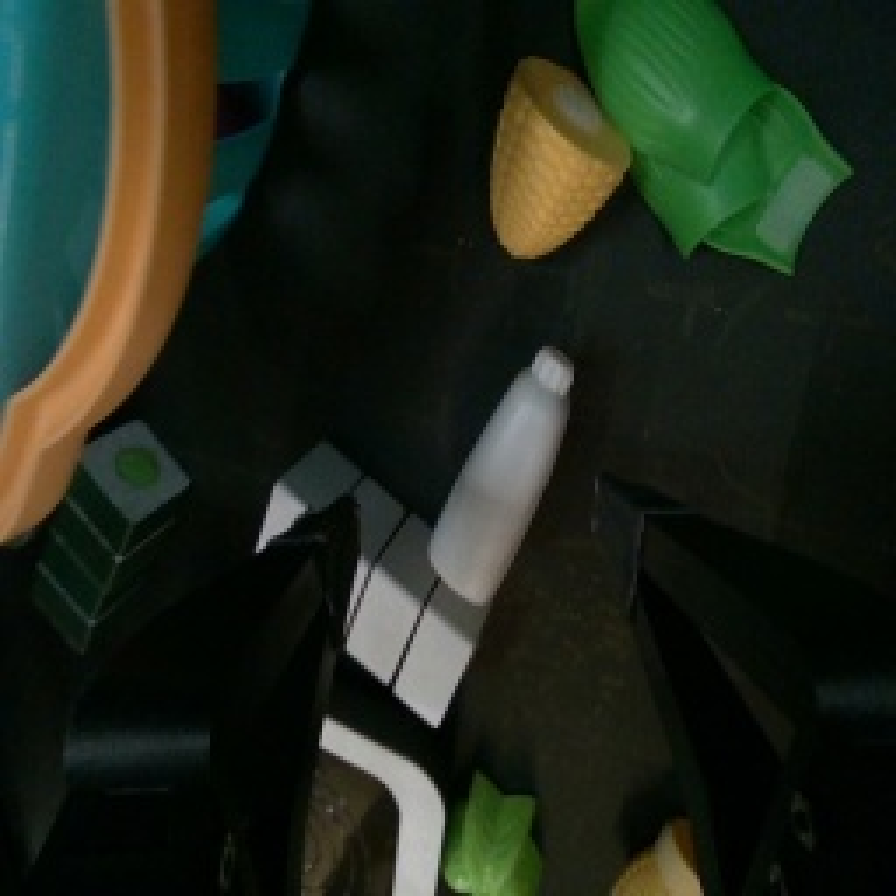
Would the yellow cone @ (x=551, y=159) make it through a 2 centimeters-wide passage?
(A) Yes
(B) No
B
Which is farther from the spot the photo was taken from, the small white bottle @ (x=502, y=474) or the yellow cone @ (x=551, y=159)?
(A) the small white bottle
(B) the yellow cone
A
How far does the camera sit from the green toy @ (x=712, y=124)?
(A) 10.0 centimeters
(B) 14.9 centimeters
B
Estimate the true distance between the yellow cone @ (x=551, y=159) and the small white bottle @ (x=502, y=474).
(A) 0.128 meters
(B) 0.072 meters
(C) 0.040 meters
B
